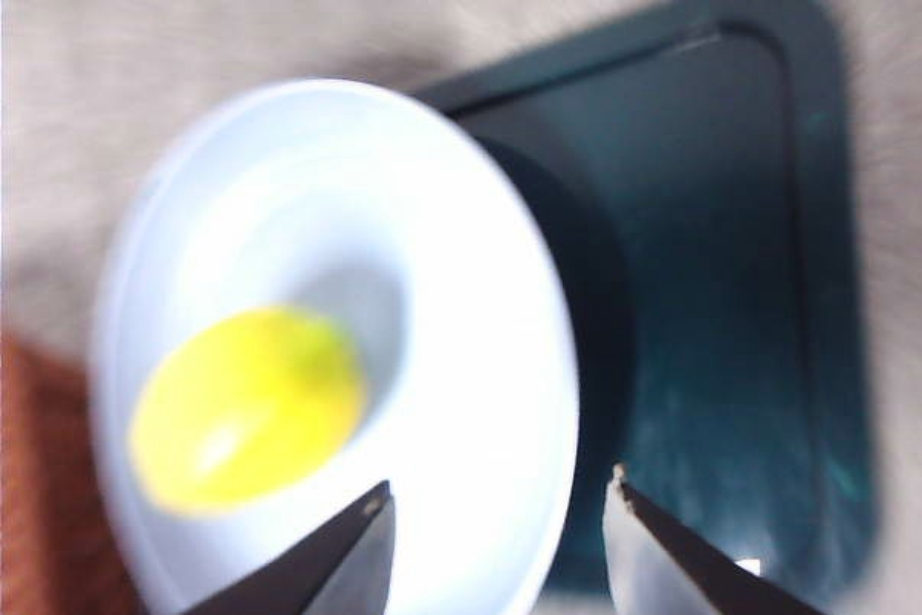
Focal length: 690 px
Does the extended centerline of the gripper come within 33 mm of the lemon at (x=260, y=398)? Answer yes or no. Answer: No.
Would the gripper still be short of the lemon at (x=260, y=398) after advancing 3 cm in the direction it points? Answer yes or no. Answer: Yes.
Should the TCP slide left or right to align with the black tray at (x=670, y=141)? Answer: Right.
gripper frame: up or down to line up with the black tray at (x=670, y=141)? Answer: Up.
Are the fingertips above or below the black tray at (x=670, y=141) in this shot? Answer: Below.
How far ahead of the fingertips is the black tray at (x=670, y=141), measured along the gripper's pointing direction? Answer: 8.7 cm.
